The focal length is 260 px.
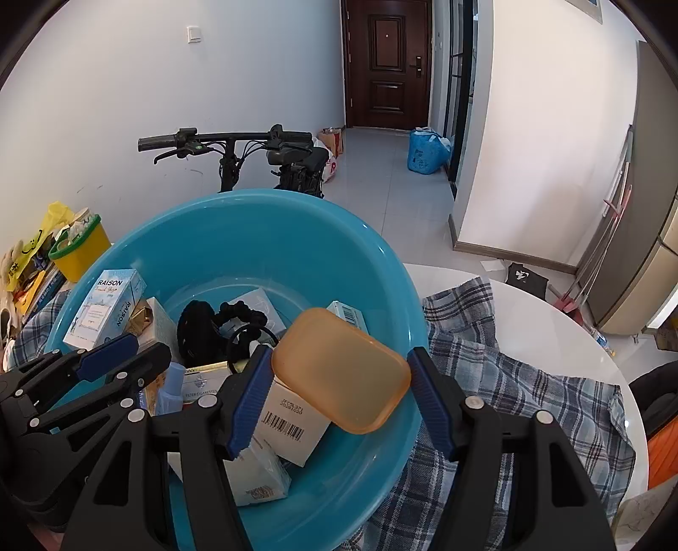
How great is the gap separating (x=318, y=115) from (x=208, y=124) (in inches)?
66.93

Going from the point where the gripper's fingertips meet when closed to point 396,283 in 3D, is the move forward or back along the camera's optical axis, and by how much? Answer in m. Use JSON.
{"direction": "forward", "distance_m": 0.038}

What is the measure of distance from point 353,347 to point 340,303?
81 mm

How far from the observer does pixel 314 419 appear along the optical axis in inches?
5.54

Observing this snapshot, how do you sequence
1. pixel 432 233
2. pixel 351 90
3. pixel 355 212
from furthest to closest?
pixel 351 90 → pixel 355 212 → pixel 432 233

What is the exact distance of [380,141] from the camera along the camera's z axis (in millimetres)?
2892

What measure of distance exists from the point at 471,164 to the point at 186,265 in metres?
1.376

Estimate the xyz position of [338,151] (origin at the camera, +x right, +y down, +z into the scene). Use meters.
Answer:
(0.001, -1.396, 2.517)

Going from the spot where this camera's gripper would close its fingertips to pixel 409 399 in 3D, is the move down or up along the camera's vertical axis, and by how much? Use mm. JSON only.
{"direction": "down", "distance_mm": 20}

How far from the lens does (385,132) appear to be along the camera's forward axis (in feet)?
10.389

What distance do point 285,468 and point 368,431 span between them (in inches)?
3.62

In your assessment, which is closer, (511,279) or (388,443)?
(388,443)

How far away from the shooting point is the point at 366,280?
187mm

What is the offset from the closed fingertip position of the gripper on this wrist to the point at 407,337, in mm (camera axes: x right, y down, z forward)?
(38, -6, 10)

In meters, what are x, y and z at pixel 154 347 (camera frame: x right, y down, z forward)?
(-0.114, 0.039, 0.129)

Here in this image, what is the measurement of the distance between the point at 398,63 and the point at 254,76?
2.557 metres

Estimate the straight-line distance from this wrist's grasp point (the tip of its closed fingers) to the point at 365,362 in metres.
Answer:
0.030

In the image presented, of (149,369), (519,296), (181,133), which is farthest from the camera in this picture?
(181,133)

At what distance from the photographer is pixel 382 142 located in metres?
2.840

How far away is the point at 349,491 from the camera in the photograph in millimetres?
87

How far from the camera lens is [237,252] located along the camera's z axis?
278 mm

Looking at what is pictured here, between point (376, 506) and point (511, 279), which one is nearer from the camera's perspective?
point (376, 506)

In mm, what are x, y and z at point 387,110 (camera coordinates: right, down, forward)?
(702, -2460, 3085)

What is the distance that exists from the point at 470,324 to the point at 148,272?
1.169ft

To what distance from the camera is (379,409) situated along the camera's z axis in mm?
93

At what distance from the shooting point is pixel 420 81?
261.7 cm
